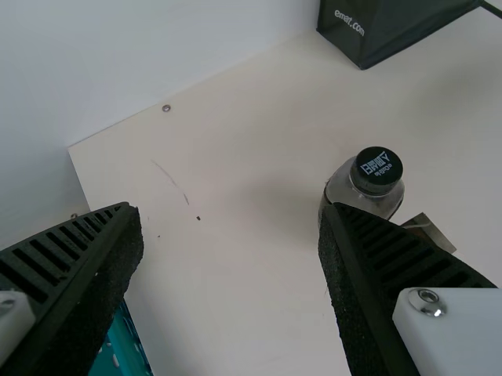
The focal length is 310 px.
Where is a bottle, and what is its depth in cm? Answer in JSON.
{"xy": [366, 183], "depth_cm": 24.7}
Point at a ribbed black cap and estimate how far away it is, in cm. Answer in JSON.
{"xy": [377, 168], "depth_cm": 24.9}
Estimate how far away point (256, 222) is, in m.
0.412
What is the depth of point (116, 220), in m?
0.106
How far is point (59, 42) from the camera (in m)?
0.367
